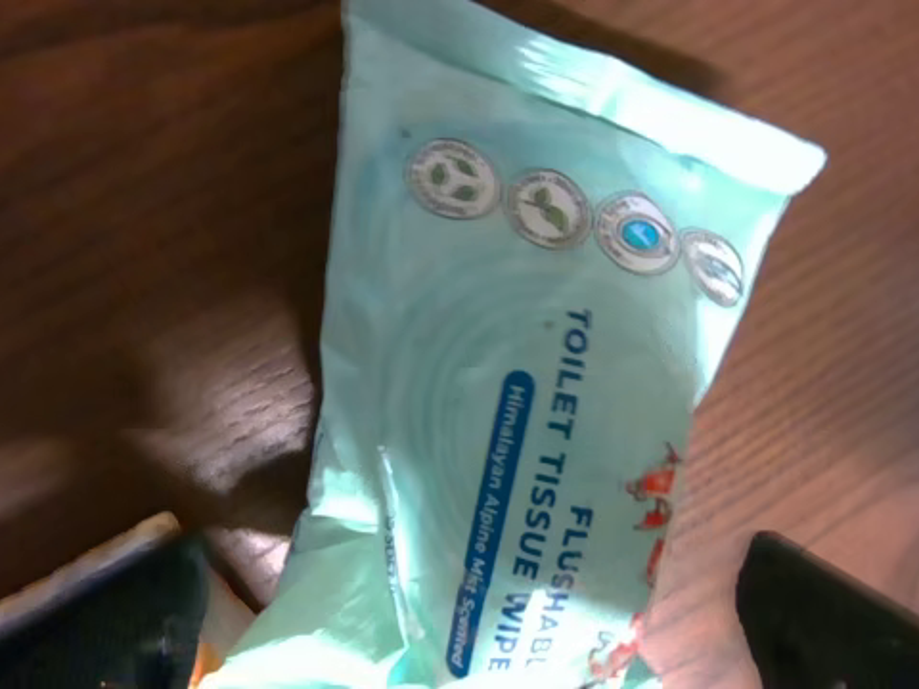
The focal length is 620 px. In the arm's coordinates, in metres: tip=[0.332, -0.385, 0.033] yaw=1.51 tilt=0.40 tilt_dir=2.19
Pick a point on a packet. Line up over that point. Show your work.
Packet: at (563, 198)
Going straight down, the gripper lands at: (461, 565)
Offset right in the image ~ 0.017 m
Offset up in the image ~ 0.055 m
Image right, in the arm's axes = (cos(yaw), sin(yaw)) = (cos(1.51), sin(1.51)) = (0.061, 0.998)
Image up, in the arm's axes = (-sin(yaw), cos(yaw)) = (-0.998, 0.061)
Move = offset right * image right + offset up * image up = 0.017 * (0.061, 0.998) + 0.055 * (-0.998, 0.061) = (-0.054, 0.020) m
New position = tip + move = (0.332, -0.385) + (-0.054, 0.020) = (0.278, -0.365) m
Length of the move = sqrt((-0.054)**2 + 0.020**2) = 0.058 m
Lined up to begin with (within 0.02 m)? 0.058 >= 0.02, so no
